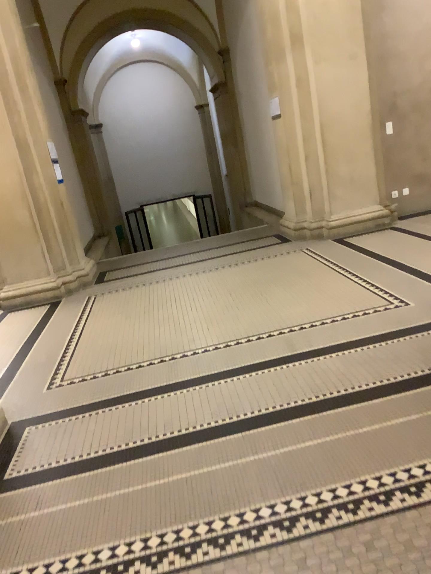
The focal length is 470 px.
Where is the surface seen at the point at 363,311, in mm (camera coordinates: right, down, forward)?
(1108, 230, 3527)

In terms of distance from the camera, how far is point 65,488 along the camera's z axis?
220 cm

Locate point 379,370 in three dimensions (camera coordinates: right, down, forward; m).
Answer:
(0.94, 0.51, 2.70)

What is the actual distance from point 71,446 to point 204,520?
1.01 metres

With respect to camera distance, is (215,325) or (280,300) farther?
(280,300)

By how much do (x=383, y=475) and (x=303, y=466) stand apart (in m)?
0.33

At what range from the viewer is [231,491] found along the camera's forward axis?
6.49 feet

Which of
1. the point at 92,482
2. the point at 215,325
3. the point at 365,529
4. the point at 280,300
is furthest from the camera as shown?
the point at 280,300

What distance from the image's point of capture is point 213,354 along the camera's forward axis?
335cm

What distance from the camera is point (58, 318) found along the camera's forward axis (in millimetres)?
4852

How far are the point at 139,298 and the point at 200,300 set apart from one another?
2.59 ft

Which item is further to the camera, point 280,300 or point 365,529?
point 280,300

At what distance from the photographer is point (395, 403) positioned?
2354mm

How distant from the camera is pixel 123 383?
3178 mm

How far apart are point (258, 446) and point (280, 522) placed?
1.59 feet

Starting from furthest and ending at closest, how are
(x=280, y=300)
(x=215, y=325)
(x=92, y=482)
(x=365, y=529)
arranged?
1. (x=280, y=300)
2. (x=215, y=325)
3. (x=92, y=482)
4. (x=365, y=529)

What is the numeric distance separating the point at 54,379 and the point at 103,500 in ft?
5.13

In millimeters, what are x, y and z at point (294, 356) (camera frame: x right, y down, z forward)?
(515, 491, 3074)

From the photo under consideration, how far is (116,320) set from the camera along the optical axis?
174 inches

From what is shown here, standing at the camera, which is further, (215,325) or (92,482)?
(215,325)

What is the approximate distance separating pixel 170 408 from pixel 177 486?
699 millimetres

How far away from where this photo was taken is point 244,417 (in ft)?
8.18

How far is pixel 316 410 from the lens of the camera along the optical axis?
2.42m
